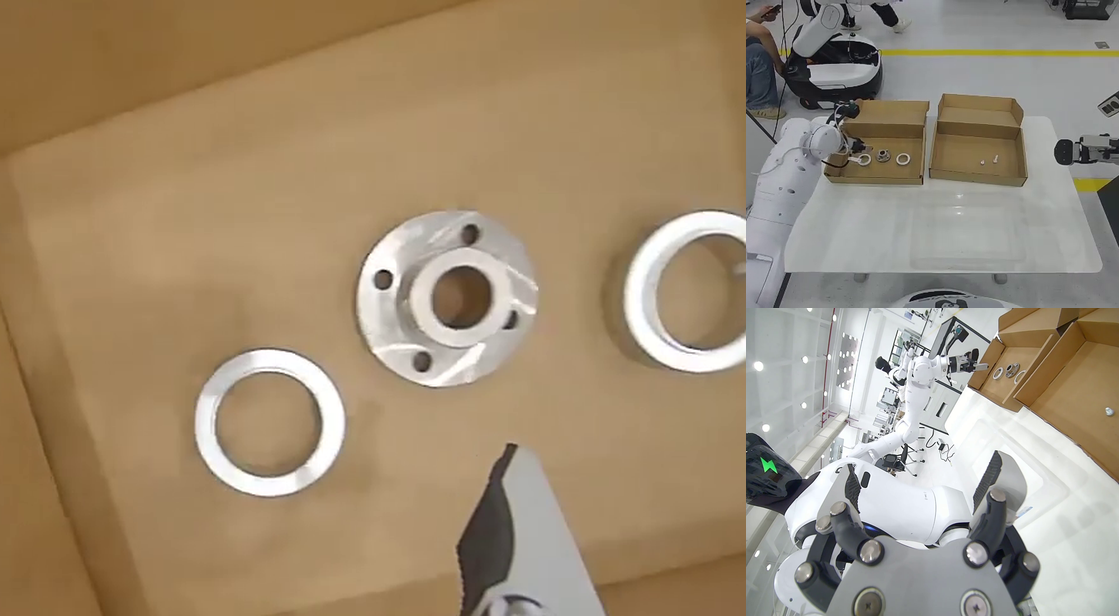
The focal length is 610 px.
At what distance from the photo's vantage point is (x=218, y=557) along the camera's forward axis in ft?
0.67

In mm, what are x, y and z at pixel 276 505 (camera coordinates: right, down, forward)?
(-31, 68, 207)

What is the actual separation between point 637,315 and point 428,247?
0.07 meters

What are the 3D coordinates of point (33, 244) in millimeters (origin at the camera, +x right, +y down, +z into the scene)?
(-114, -25, 194)

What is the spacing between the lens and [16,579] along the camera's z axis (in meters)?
0.15

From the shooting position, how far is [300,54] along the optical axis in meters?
0.21

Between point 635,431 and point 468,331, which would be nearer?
point 468,331

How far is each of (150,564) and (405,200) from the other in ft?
0.50

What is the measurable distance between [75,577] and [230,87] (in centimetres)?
17.6

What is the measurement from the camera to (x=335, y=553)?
0.691 ft

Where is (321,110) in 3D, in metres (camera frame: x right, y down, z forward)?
(-0.018, -0.064, 0.214)

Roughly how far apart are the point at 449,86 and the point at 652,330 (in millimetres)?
100

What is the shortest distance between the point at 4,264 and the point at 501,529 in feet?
0.58

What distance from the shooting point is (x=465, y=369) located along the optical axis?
212 mm

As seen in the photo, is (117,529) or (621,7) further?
(621,7)

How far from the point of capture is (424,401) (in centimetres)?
21.7

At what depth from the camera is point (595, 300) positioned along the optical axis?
227mm

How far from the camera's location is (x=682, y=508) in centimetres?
23.2

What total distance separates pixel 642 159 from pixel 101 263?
178 mm

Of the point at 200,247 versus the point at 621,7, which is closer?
the point at 200,247

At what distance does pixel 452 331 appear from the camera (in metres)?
0.20
